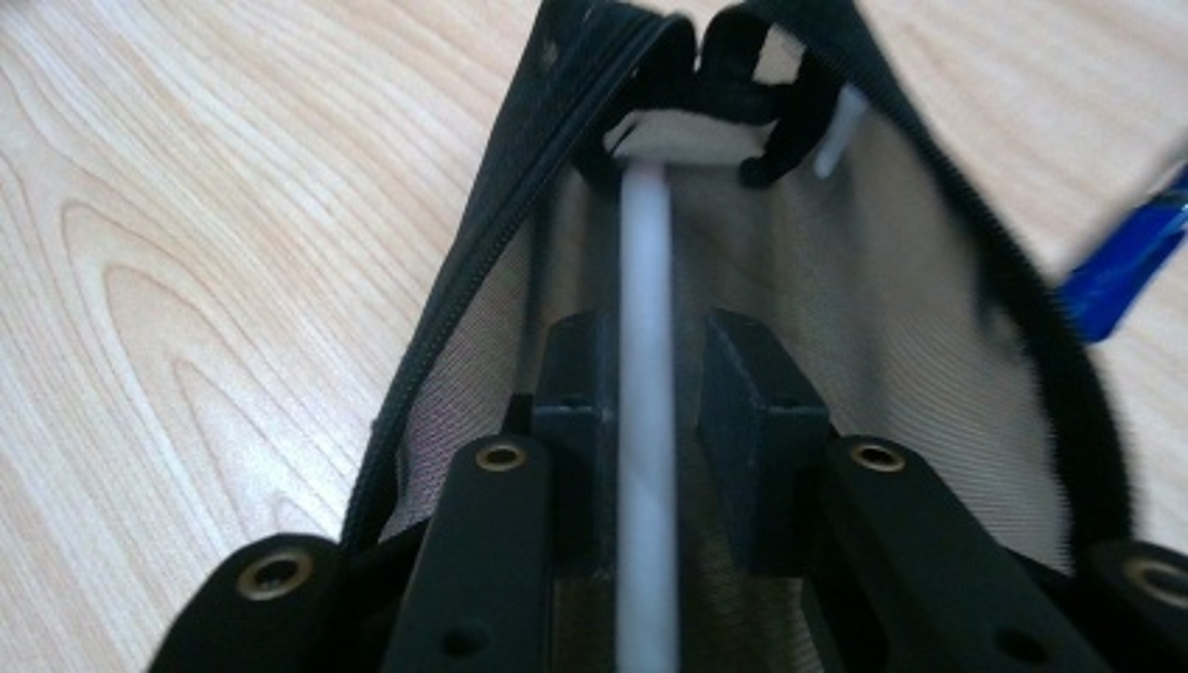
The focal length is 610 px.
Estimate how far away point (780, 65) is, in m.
0.121
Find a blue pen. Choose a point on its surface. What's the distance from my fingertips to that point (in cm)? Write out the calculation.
Where the fingertips would meet: at (641, 371), depth ≈ 11.2 cm
Blue pen: at (1108, 281), depth ≈ 14.9 cm
Ahead = object depth - fingertip depth = 14.9 - 11.2 = 3.7 cm
Right of the fingertips ≈ 11.8 cm
Down from the fingertips ≈ -2.0 cm
Total distance = √(ahead² + right² + down²) = √(3.7² + 11.8² + (-2.0)²) = 12.5 cm
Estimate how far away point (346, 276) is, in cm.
16.9
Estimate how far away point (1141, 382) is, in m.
0.149
